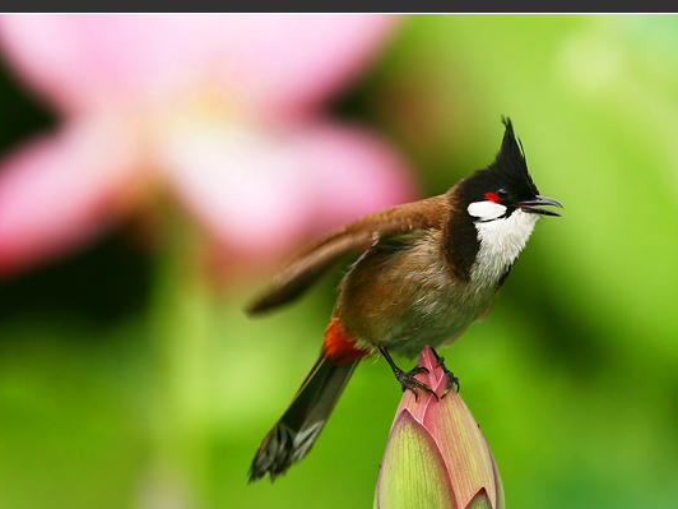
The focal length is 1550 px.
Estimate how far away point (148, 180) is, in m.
0.993
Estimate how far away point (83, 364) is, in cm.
105.4
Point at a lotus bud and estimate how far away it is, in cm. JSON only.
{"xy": [437, 490], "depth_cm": 60.0}
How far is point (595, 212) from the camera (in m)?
1.067
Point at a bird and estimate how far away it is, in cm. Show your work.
Position in the image: (404, 288)
Edges: (251, 464), (524, 166)
Span in pixels = √((524 - 251)² + (464 - 166)²) = 404 px
Actual span ≈ 19.3 cm
Depth = focal length × actual span / span in pixels = 1550 × 19.3 / 404 = 74.0 cm
